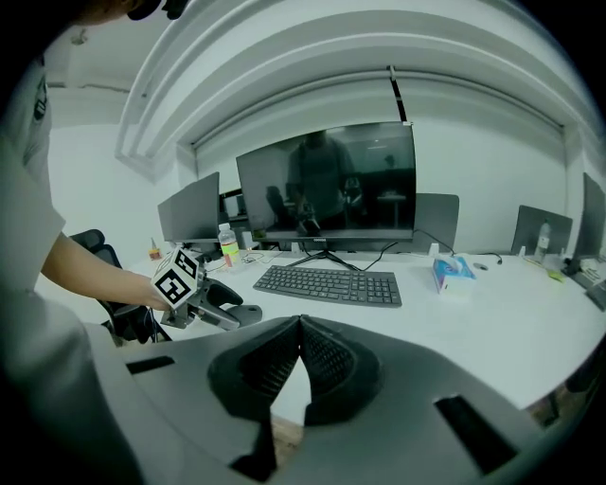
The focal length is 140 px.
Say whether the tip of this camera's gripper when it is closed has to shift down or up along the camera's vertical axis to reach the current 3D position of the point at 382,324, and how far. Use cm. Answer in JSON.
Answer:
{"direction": "down", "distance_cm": 11.6}

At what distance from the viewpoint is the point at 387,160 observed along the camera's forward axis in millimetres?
339

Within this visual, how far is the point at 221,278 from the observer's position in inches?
20.76

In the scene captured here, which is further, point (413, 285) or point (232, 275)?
point (232, 275)

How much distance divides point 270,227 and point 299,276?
0.758 ft

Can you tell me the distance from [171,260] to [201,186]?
58.3 cm

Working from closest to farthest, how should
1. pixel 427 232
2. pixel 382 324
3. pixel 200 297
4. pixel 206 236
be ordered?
pixel 200 297, pixel 382 324, pixel 427 232, pixel 206 236

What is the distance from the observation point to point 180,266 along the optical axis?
8.00 inches

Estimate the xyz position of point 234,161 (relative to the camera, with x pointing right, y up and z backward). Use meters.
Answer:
(-0.543, 0.662, -0.975)

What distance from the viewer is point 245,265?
618mm

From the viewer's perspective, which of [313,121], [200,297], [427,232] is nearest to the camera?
[200,297]

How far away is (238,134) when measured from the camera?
0.884 metres

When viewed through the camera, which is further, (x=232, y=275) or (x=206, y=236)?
(x=206, y=236)

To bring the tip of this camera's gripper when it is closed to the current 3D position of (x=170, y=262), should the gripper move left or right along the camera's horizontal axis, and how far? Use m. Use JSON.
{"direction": "left", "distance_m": 0.211}

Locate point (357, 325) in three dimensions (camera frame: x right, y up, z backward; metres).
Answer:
(0.116, -0.171, -0.270)

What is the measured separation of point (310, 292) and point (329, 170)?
36.3 centimetres

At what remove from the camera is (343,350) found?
63 mm

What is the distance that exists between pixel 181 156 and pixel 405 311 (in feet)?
5.976

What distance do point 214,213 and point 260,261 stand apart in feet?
0.990

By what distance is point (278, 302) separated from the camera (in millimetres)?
370

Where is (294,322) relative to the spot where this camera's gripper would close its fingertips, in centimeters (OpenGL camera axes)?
(0.1, -0.4, 0.9)

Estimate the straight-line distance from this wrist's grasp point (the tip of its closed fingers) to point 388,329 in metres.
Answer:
0.257

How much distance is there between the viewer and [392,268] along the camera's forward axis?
1.501 feet

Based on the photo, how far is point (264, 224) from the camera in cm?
56.2

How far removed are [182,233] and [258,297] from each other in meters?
0.715

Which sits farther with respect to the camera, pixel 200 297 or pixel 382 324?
pixel 382 324

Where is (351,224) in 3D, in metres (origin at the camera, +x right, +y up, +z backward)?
(0.158, 0.068, -0.445)
